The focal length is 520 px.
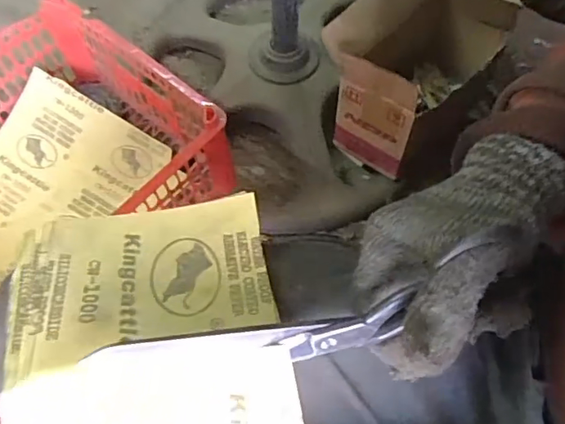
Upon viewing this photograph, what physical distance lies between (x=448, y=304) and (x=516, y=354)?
4.80 inches

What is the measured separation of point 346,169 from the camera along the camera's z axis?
0.743m

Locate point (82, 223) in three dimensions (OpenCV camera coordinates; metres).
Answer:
(-0.133, 0.008, 0.345)

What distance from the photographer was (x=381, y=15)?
0.595 m

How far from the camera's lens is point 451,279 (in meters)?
0.257

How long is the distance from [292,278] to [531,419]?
0.162 m

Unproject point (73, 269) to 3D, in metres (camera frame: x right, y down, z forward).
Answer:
(-0.129, 0.035, 0.320)

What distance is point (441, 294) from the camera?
0.258m

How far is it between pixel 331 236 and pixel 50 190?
372mm

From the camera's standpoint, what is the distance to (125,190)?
0.670m

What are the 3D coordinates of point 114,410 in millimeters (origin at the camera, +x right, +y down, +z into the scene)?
(-88, 104, 271)

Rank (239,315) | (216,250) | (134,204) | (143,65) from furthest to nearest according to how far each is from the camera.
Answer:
(143,65)
(134,204)
(216,250)
(239,315)

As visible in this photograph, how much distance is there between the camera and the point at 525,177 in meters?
0.281

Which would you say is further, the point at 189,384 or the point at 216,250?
the point at 216,250

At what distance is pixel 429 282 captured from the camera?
0.871ft

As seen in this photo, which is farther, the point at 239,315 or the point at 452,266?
the point at 239,315

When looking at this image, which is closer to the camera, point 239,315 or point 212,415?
point 212,415

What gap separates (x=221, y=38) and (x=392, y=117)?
1.033 ft

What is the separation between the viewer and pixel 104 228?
346 millimetres

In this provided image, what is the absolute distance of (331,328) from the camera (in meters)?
0.292

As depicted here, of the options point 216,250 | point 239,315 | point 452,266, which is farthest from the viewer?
point 216,250

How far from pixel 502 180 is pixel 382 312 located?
98mm
